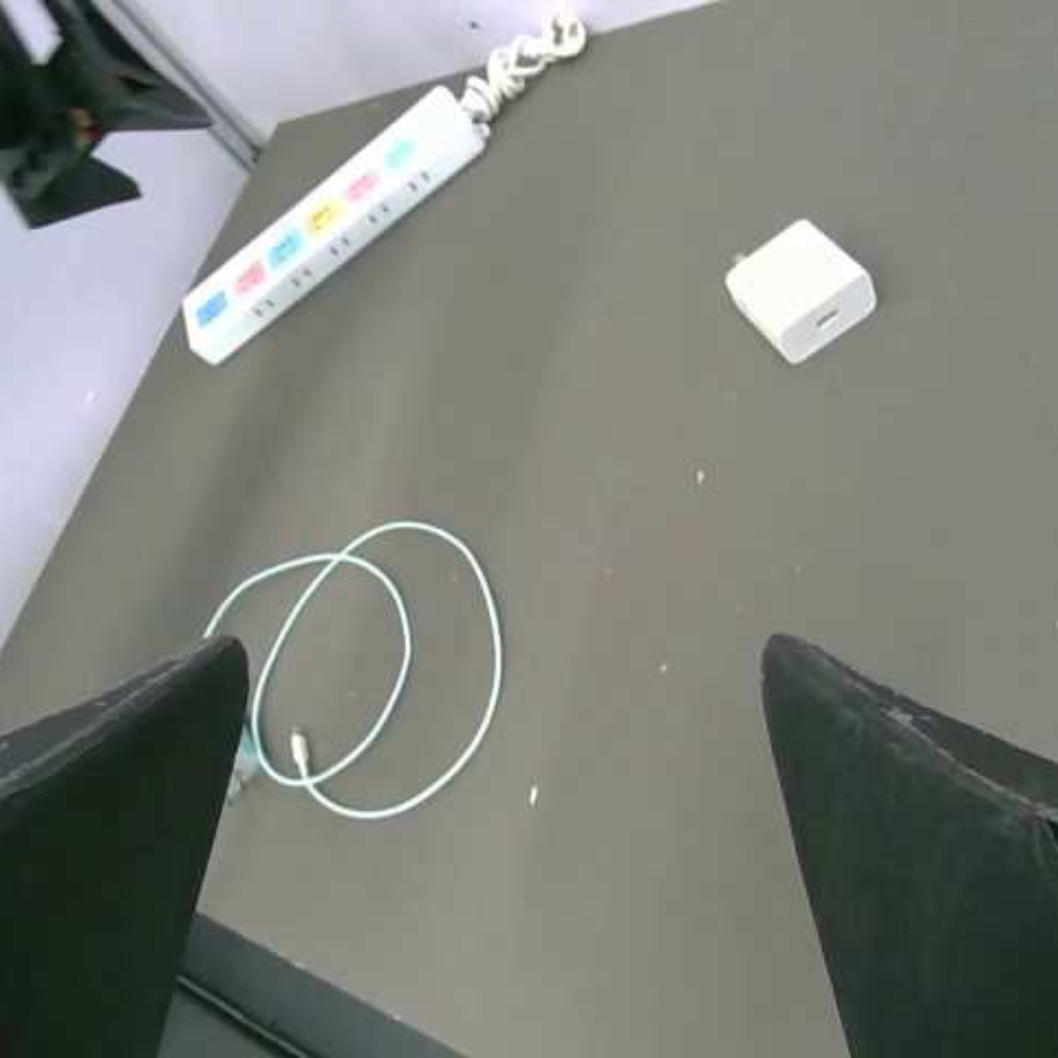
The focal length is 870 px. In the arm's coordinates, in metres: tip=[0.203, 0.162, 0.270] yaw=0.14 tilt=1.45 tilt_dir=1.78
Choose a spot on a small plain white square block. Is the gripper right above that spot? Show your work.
Small plain white square block: pixel (796, 287)
Spot straight below the gripper: (827, 890)
Error right in the image ≈ 0.046 m (measured in the arm's xy plane; from this camera angle, the point appears left of the landing spot)
Error up in the image ≈ 0.281 m
Image right, in the arm's axes = (cos(yaw), sin(yaw)) = (cos(0.14), sin(0.14)) = (0.990, 0.140)
Image up, in the arm's axes = (-sin(yaw), cos(yaw)) = (-0.140, 0.990)
Move = error right × image right + error up × image up = 0.046 × (0.990, 0.140) + 0.281 × (-0.140, 0.990) = (0.006, 0.285) m
Goal = tip + move = (0.203, 0.162) + (0.006, 0.285) = (0.209, 0.447) m
Distance to move = √(0.006² + 0.285²) = 0.285 m
Lined up (within 0.02 m)? 0.285 ≥ 0.02, so no
